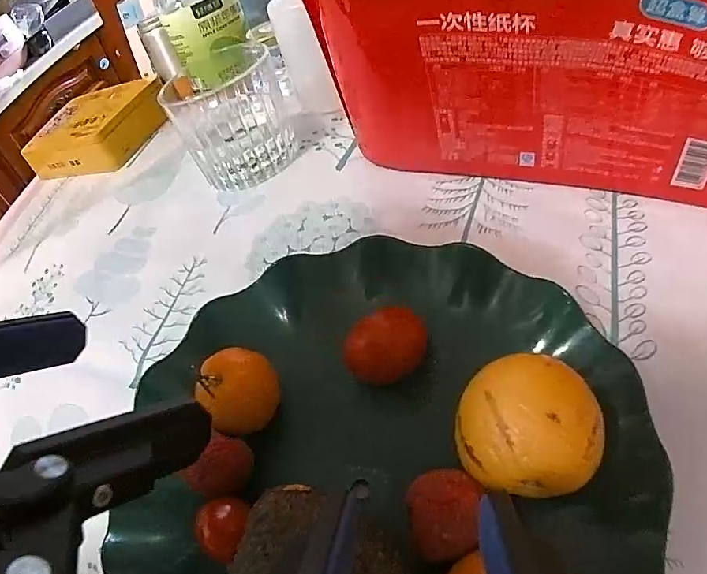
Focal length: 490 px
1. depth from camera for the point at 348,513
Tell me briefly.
Estimated at 104 mm.
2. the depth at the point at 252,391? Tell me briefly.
199 mm from the camera.
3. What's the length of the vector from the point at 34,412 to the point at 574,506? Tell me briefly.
Roughly 326 mm in a straight line.
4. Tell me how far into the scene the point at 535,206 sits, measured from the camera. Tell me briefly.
It's roughly 272 mm from the lens.
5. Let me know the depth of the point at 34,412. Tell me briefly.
Roughly 270 mm.
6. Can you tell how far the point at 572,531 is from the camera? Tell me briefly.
The depth is 149 mm.
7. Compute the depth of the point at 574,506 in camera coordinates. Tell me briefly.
I'd say 154 mm.
